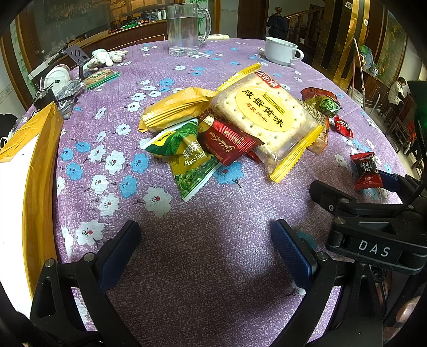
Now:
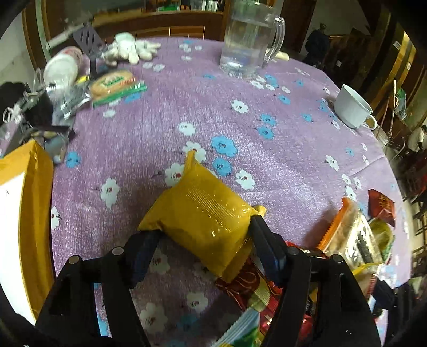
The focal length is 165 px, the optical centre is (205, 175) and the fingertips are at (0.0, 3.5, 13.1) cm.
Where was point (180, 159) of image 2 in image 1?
[140, 91]
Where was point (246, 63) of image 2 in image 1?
[185, 47]
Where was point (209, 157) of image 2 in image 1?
[157, 88]
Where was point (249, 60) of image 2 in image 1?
[186, 44]
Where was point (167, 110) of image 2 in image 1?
[133, 78]
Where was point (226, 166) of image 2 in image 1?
[167, 88]
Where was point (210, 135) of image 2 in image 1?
[158, 80]
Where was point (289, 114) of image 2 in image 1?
[218, 64]
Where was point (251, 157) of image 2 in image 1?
[183, 82]
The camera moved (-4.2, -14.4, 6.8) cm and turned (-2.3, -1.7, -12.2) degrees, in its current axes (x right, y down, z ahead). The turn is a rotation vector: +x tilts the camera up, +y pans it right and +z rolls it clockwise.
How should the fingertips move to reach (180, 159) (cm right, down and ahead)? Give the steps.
Same point in image 1: (140, 91)
Lens distortion: too large to triangulate
Depth ≈ 15.1 cm
Right of the camera = (x − centre x) × depth / focal length = (180 − 205) × 15.1 / 165 = -2.3 cm
Down from the camera = (y − centre y) × depth / focal length = (159 − 175) × 15.1 / 165 = -1.5 cm
Offset = (right, down, depth) − fingertips = (-2.3, -1.5, 15.1) − (0.0, 3.5, 13.1) = (-2.3, -5.0, 2.0) cm
Between the fingers? no
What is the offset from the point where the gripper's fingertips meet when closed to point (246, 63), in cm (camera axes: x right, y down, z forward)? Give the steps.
Same point in image 1: (185, 47)
Lens distortion: too large to triangulate
Depth ≈ 23.5 cm
Right of the camera ≈ 7.2 cm
Down from the camera ≈ -19.5 cm
Offset = (right, down, depth) − fingertips = (7.2, -19.5, 23.5) − (0.0, 3.5, 13.1) = (7.2, -23.0, 10.4) cm
Between the fingers? no
